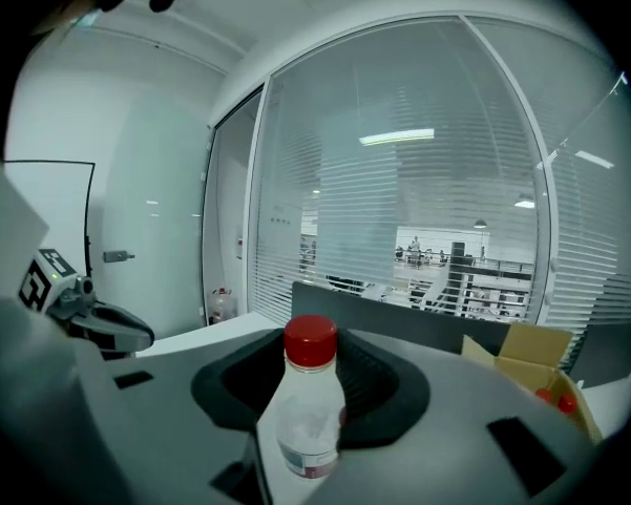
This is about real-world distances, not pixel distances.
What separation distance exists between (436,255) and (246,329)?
800 mm

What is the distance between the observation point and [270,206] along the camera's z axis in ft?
2.615

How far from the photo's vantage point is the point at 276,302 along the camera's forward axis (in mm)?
769

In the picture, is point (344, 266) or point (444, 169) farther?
point (344, 266)

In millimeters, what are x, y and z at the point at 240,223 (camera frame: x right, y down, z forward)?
(-1015, -403, 2011)

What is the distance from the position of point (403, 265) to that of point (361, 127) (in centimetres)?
53.5

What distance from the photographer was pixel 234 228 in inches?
76.13

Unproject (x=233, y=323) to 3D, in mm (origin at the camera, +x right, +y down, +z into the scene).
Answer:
(-395, 349, 677)

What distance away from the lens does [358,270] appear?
570mm

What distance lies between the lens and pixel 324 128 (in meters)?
0.592

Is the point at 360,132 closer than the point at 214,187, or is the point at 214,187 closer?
the point at 360,132

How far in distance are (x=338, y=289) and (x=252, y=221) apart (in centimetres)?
60.4

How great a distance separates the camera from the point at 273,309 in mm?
778

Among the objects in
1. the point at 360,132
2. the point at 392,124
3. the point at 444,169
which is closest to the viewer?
the point at 444,169

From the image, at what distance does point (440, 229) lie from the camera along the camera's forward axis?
1.348ft

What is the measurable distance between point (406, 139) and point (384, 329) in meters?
0.629

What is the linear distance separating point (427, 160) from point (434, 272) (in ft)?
1.168

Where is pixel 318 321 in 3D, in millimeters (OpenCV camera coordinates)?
(2, 47, 101)

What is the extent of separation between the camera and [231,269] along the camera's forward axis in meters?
1.913

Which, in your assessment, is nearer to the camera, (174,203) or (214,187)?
(174,203)

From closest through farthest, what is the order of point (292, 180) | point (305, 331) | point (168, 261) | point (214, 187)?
1. point (305, 331)
2. point (292, 180)
3. point (168, 261)
4. point (214, 187)

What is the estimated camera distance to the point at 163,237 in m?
1.038

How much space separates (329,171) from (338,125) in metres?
0.211
